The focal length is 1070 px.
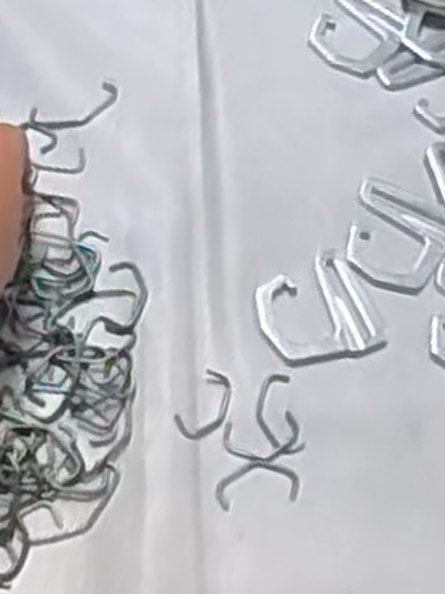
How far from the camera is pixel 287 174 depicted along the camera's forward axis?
0.508m

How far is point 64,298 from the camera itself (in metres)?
0.471

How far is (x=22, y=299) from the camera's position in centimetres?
46.9

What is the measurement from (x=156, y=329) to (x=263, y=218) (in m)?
0.074

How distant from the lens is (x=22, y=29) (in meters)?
0.525

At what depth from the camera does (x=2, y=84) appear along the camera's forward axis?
0.509m

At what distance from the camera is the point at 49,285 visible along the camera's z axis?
473mm

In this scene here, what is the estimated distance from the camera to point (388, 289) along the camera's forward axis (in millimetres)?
491

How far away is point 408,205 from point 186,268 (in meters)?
0.111

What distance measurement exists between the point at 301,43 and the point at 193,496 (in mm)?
234

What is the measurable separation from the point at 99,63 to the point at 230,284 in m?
0.132

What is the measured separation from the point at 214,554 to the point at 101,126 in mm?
202

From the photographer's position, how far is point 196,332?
47.1cm

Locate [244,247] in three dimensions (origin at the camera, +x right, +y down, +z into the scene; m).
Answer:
(0.010, -0.023, 0.490)

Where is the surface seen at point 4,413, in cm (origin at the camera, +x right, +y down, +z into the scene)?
(-9.0, 4.8, 44.8)

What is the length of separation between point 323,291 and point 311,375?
0.039 metres

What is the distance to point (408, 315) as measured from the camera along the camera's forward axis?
48.7 centimetres

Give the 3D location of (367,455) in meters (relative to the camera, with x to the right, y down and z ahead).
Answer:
(0.059, 0.064, 0.461)
